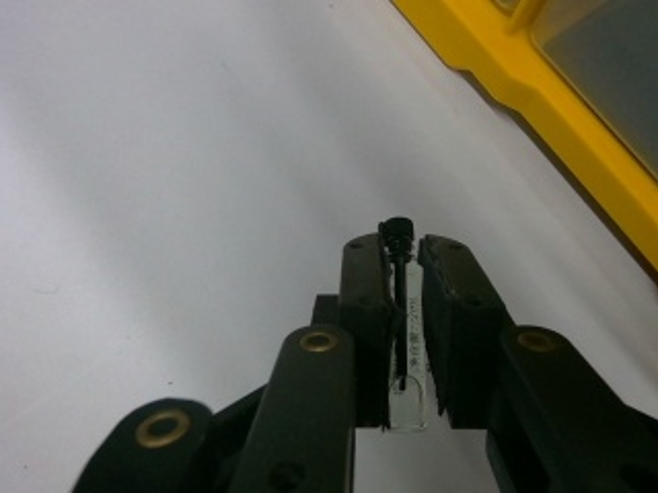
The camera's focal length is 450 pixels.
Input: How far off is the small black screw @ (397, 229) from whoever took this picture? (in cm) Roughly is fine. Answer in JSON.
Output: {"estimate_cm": 9}
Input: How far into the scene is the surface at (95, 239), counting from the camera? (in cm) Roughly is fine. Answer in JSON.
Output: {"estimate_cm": 15}
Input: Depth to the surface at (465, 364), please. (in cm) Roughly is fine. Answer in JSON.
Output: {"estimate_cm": 7}
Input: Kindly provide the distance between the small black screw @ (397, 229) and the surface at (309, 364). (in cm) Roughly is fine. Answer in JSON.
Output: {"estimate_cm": 4}
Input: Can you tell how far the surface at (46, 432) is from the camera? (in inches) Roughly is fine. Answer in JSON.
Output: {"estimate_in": 5}
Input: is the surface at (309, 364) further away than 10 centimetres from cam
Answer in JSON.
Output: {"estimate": false}
